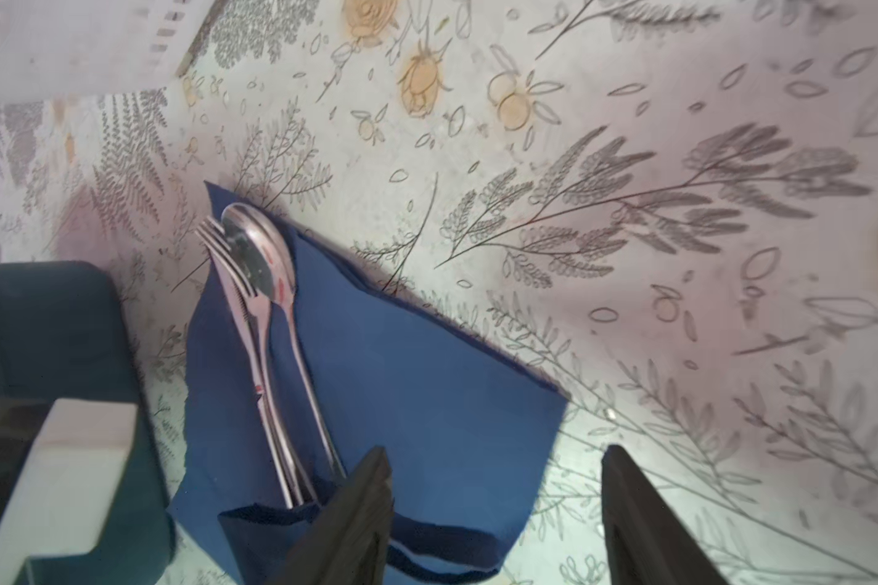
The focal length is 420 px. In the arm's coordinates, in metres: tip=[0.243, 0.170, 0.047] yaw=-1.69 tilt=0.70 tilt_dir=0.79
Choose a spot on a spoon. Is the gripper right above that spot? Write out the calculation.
Spoon: at (250, 231)
Where the gripper would land: (557, 411)
Gap right in the image: about -0.138 m
Gap up in the image: about 0.047 m
Image right, in the arm's axes = (cos(yaw), sin(yaw)) = (cos(-1.69), sin(-1.69)) = (-0.119, -0.993)
Image up, in the arm's axes = (-sin(yaw), cos(yaw)) = (0.993, -0.119)
Move = gap right * image right + gap up * image up = -0.138 * (-0.119, -0.993) + 0.047 * (0.993, -0.119) = (0.063, 0.131) m
New position = tip + move = (0.243, 0.170) + (0.063, 0.131) = (0.306, 0.301) m
Length of the move = sqrt(0.063^2 + 0.131^2) = 0.145 m
Lined up (within 0.02 m)? 0.145 >= 0.02, so no
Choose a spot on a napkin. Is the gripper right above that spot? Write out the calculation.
Napkin: at (418, 390)
Where the gripper would land: (557, 411)
Gap right in the image: about -0.054 m
Gap up in the image: about -0.005 m, after correcting for the viewing angle (in raw pixels, the point is above the landing spot)
Image right, in the arm's axes = (cos(yaw), sin(yaw)) = (cos(-1.69), sin(-1.69)) = (-0.119, -0.993)
Image up, in the arm's axes = (-sin(yaw), cos(yaw)) = (0.993, -0.119)
Move = gap right * image right + gap up * image up = -0.054 * (-0.119, -0.993) + (-0.005) * (0.993, -0.119) = (0.001, 0.054) m
New position = tip + move = (0.243, 0.170) + (0.001, 0.054) = (0.244, 0.224) m
Length of the move = sqrt(0.001^2 + 0.054^2) = 0.054 m
Lined up (within 0.02 m)? 0.054 >= 0.02, so no
